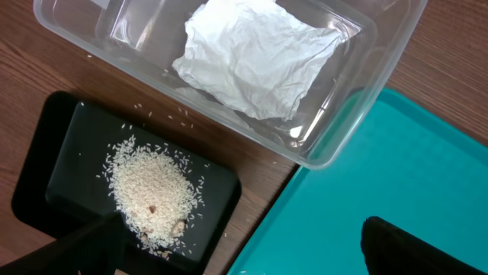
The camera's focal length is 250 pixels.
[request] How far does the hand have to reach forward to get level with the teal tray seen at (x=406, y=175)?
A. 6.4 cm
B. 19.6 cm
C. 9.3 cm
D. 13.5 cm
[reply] B
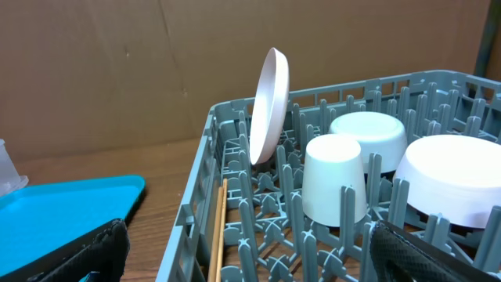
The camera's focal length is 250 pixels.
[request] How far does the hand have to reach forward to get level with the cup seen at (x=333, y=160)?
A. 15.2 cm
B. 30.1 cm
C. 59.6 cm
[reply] A
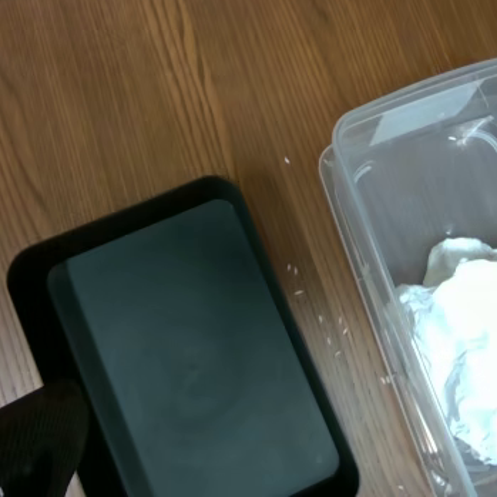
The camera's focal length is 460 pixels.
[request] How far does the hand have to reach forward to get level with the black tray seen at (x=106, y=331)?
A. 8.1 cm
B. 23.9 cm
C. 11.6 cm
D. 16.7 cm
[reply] B
